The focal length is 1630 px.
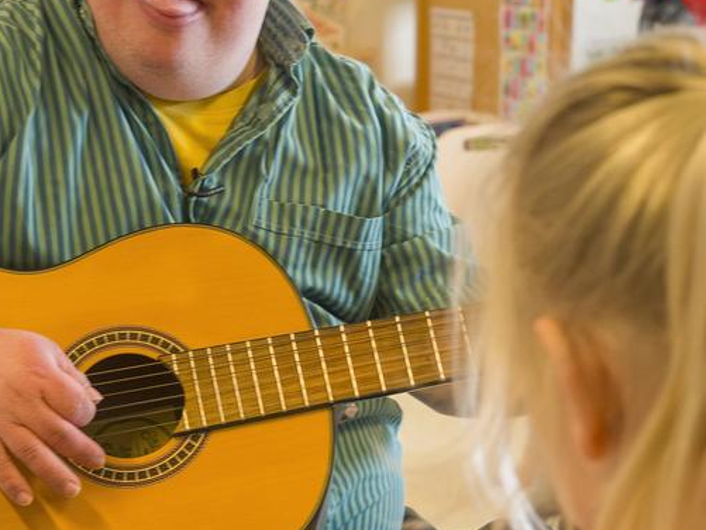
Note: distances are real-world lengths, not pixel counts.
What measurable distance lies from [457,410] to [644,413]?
2.74ft

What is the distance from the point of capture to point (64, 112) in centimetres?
151

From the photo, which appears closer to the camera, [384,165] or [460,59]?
[384,165]

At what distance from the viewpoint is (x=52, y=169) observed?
1.50 m

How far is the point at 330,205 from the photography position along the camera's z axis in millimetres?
1569

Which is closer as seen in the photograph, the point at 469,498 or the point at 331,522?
the point at 331,522

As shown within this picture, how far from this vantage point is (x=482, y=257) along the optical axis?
0.83 metres

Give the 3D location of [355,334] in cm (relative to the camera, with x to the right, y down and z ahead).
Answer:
(0, 6, 143)

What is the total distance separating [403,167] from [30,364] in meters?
0.46

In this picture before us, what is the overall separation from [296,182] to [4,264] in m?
0.29

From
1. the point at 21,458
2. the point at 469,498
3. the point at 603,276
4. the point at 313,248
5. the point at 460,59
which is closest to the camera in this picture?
the point at 603,276

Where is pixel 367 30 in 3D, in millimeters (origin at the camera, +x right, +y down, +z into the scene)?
(44, -731, 5052)

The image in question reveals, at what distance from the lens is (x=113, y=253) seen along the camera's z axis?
146 cm

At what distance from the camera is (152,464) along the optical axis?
4.51ft

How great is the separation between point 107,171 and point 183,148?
0.29 feet

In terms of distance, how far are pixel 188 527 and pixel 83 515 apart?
9 centimetres

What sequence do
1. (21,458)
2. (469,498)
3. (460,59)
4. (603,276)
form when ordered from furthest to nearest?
(460,59), (469,498), (21,458), (603,276)

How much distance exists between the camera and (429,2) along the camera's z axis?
4975 mm

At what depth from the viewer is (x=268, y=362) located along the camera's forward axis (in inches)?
55.8

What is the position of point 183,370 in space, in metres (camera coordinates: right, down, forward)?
(-0.15, 0.09, 1.41)

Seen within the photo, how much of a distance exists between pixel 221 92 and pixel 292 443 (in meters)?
0.38

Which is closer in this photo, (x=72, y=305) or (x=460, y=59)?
(x=72, y=305)

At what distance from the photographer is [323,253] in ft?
5.15
